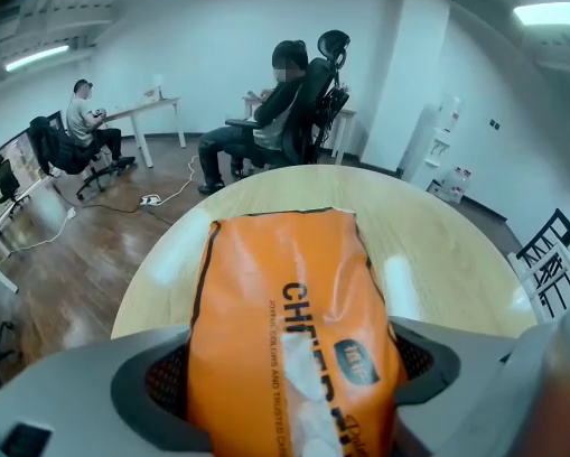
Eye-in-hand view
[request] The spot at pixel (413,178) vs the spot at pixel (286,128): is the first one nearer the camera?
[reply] No.
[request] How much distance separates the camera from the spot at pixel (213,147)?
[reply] 1.09 m.
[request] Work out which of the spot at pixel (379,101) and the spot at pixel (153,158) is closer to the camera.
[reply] The spot at pixel (379,101).
